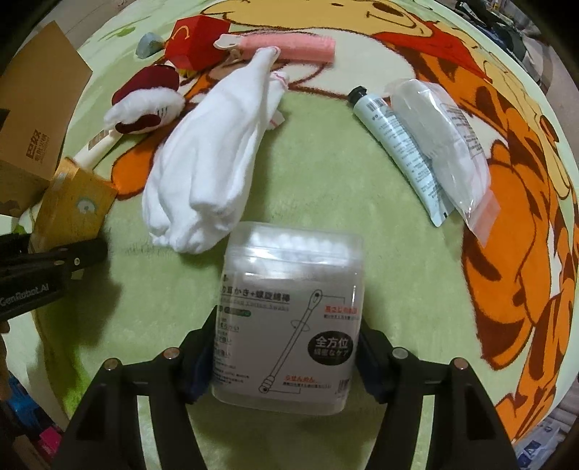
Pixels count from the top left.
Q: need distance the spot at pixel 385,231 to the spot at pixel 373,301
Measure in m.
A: 0.041 metres
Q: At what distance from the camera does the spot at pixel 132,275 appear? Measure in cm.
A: 11.1 centimetres
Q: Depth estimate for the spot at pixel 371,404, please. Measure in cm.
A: 10.3 centimetres
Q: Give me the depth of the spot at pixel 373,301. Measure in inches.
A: 4.5 inches
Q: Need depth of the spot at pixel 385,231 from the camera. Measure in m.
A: 0.123 metres
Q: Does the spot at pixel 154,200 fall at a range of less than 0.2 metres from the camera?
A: yep
